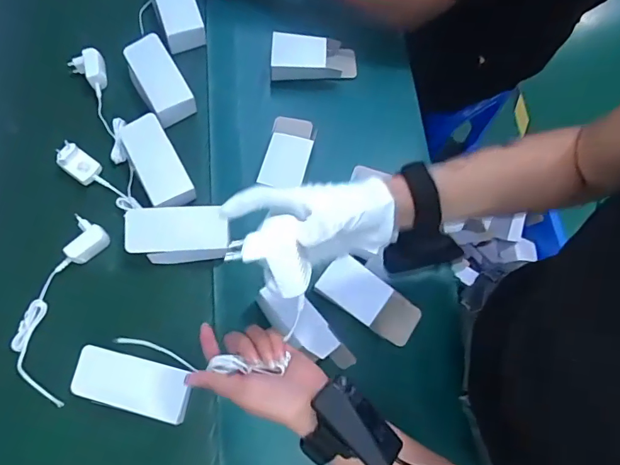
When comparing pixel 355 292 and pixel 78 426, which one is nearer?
pixel 355 292

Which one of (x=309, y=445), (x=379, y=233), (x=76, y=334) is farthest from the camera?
(x=76, y=334)

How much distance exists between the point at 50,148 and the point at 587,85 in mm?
1586

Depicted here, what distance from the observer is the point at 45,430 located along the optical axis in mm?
658

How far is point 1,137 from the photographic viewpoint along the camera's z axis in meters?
0.678

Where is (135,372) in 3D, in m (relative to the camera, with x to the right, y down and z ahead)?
(-0.224, 0.179, 0.543)

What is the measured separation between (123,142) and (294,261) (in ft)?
1.475

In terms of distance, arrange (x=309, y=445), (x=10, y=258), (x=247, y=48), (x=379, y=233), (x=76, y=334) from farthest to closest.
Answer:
(x=247, y=48), (x=10, y=258), (x=76, y=334), (x=379, y=233), (x=309, y=445)

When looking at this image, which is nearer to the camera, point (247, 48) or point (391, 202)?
point (391, 202)

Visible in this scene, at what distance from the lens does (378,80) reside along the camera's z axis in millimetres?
800

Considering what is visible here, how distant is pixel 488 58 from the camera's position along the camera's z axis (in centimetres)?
94.8

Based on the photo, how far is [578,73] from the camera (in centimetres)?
148.9

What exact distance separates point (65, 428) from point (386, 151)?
775 mm

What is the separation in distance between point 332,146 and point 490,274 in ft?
1.474

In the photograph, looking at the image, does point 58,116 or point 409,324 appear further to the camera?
point 58,116

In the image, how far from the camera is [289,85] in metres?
0.764

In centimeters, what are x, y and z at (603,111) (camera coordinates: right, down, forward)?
(97.1, -40.7, 159.9)

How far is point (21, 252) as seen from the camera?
0.684 metres

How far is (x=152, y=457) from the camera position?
68.5 cm

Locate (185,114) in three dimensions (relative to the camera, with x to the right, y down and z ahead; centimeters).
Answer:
(-20.0, -18.8, 68.7)

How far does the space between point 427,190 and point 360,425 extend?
0.207 meters

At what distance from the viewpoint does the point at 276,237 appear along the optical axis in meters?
0.348

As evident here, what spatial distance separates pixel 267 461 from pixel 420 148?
0.660m
